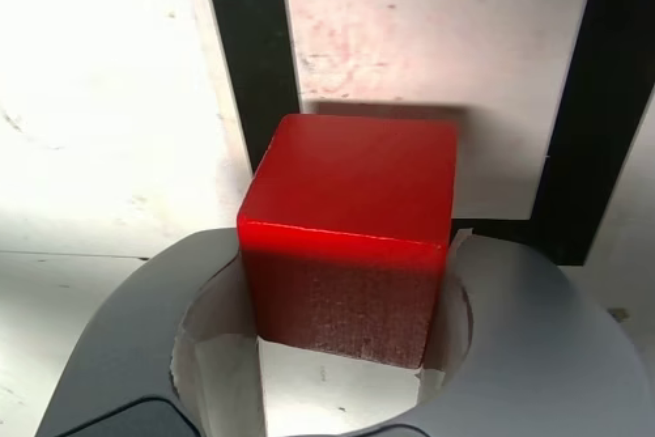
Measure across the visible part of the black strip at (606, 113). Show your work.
Physical span ≈ 1.9 cm
Edges: (561, 101), (640, 122)
Span in pixels = √((640 − 561)² + (122 − 101)²) = 82 px
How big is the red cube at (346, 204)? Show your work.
Physical span ≈ 5.3 cm
Edges: (322, 351), (361, 118)
Span in pixels = √((361 − 322)² + (351 − 118)²) = 236 px
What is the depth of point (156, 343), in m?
0.084
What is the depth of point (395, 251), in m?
0.093
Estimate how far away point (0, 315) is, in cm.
26.7
